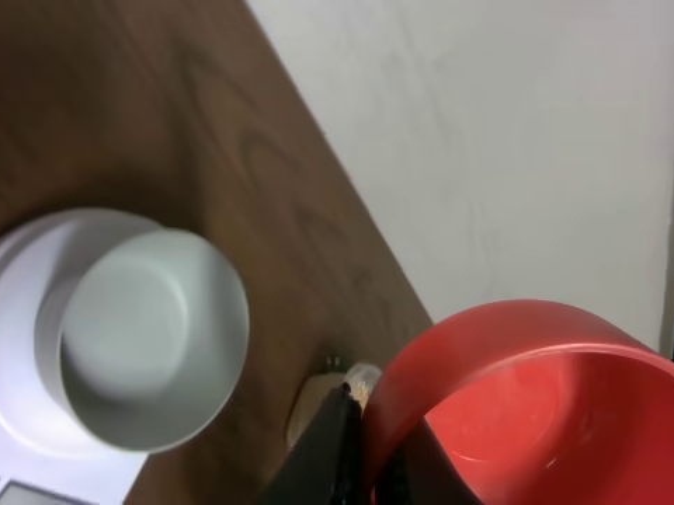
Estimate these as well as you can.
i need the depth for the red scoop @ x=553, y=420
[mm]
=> roughly 103mm
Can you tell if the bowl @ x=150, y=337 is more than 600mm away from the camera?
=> no
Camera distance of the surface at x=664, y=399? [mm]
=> roughly 82mm
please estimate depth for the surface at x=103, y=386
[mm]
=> roughly 277mm
